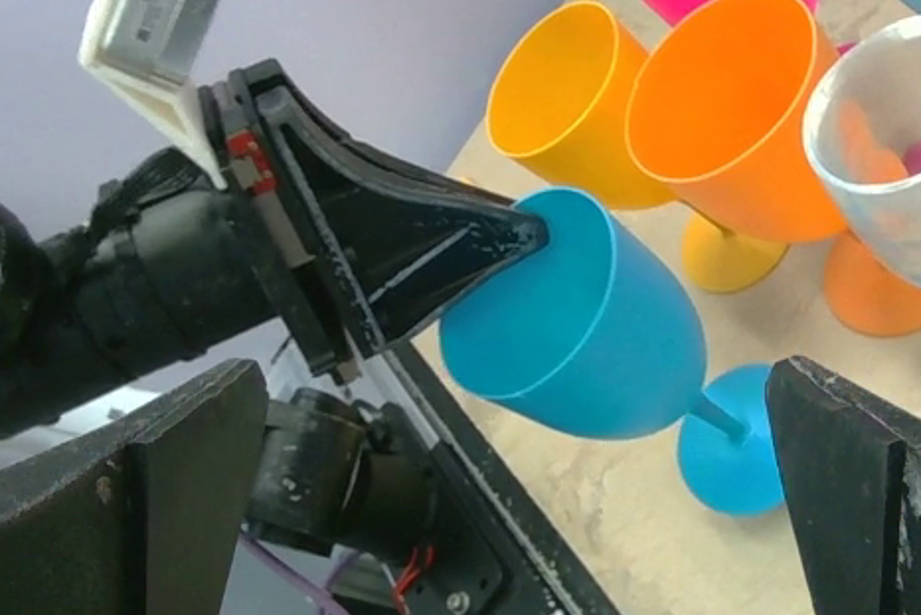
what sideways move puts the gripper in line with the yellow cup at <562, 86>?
My estimate is 0.021 m right.

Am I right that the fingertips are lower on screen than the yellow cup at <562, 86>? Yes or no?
Yes.

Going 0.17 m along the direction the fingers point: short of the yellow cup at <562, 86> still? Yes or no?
yes

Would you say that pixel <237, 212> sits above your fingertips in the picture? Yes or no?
Yes.

